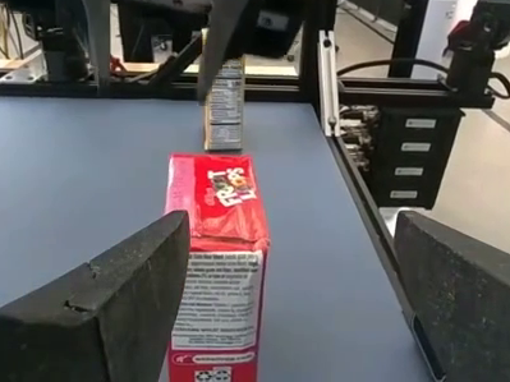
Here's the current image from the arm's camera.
Would you say the end effector should go up or down, in its camera view, to point directly at the box at <215, 256>?

Down.

Is the box at <215, 256> left or right of the gripper, and by how much, in mm?

26mm to the left.

how much further does the gripper need to advance to be level with the box at <215, 256>
(in mm)

36mm.

